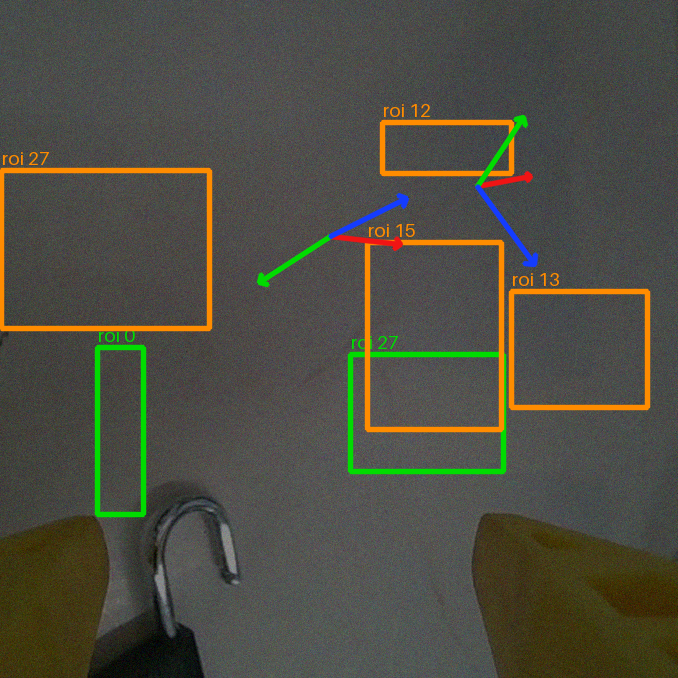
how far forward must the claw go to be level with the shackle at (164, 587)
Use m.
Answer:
0.025 m
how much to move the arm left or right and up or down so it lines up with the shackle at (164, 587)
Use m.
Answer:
0.030 m left; 0.040 m down
